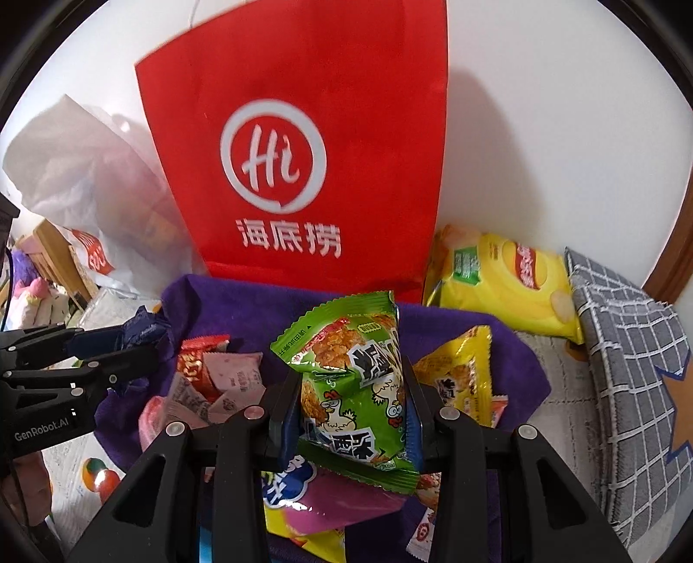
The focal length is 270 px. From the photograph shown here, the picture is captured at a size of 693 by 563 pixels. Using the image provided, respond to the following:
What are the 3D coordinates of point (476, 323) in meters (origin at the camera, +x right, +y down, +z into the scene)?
(0.103, 0.024, 0.204)

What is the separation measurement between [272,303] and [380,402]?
0.18 metres

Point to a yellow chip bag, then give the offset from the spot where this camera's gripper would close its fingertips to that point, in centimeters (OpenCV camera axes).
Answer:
(503, 282), offset (14.0, -4.8, 9.3)

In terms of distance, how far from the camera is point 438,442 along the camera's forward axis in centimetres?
6.8

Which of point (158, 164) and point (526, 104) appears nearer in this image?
point (526, 104)

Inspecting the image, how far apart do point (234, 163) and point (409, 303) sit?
17.7cm

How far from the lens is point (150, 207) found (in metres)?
0.22

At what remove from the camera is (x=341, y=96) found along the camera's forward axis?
11.7 cm

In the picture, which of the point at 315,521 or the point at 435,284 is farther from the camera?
the point at 435,284

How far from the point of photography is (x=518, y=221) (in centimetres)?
26.8

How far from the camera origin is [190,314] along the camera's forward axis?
0.826 ft

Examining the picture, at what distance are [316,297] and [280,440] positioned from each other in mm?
169

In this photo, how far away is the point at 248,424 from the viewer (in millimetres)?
69

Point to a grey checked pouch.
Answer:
(628,368)

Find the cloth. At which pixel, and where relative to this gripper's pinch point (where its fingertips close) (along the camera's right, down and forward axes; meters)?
(243,303), offset (-0.110, -0.028, 0.124)

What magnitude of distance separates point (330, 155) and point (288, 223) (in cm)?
6.6

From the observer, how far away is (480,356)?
5.62 inches

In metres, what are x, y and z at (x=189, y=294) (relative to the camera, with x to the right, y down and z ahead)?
(-0.179, -0.001, 0.255)

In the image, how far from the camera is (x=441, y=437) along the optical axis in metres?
0.07

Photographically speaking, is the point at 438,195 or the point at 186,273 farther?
the point at 186,273
